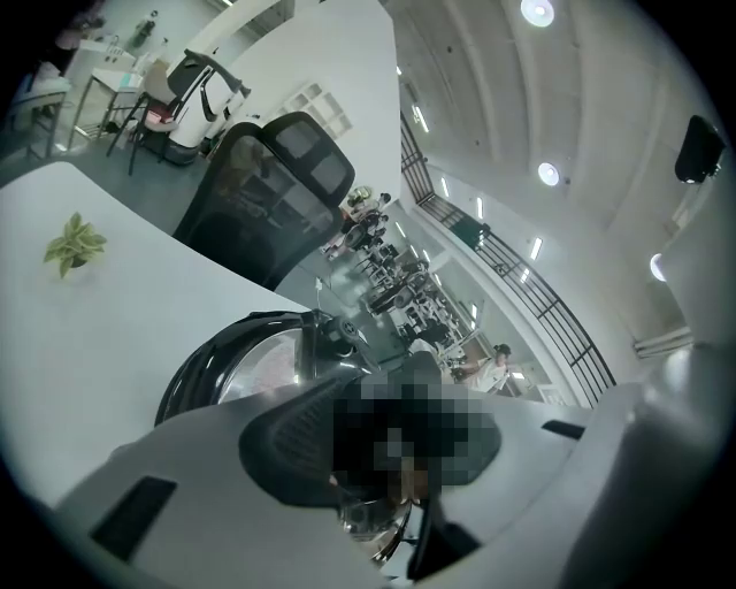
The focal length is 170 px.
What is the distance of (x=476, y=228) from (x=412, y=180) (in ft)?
8.73

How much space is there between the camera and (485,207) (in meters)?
5.14

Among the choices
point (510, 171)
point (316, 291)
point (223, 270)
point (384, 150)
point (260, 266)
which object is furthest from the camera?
point (510, 171)

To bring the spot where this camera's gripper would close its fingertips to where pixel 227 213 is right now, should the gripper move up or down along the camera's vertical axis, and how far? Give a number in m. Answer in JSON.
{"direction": "up", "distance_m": 0.310}

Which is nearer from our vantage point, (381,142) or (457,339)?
(381,142)

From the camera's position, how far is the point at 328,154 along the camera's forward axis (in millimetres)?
491

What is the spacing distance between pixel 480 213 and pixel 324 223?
7.11 meters

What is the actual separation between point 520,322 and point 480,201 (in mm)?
4438

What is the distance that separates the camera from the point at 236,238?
1.701 feet

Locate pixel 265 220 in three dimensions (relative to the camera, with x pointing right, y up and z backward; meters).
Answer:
(-0.349, 0.246, -0.534)

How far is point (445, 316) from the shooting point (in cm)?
441.9

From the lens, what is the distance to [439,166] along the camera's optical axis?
17.167 feet

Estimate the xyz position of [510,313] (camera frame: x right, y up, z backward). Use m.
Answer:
(3.541, -0.559, -3.535)

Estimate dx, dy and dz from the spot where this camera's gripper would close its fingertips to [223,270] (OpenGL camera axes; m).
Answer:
(-0.346, 0.101, -0.237)

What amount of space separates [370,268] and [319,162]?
485.8cm

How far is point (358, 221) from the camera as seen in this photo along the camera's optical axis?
3779 mm

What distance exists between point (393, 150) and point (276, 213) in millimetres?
3772

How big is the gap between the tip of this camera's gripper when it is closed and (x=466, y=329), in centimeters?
508.5

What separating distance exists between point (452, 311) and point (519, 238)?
11.738 ft

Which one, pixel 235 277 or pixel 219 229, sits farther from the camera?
pixel 219 229

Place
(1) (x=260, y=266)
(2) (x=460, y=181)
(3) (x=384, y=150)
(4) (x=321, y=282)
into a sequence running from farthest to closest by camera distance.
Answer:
1. (2) (x=460, y=181)
2. (3) (x=384, y=150)
3. (4) (x=321, y=282)
4. (1) (x=260, y=266)

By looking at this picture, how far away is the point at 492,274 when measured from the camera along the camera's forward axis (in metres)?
3.92

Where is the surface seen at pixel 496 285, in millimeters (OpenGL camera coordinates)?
(3328, 124, -3828)

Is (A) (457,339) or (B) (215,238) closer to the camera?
(B) (215,238)

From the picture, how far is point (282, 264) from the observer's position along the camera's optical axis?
0.64 m

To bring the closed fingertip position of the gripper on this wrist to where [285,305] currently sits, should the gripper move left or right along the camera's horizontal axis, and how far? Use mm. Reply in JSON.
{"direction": "left", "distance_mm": 221}

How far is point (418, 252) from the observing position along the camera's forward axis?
537.2 cm
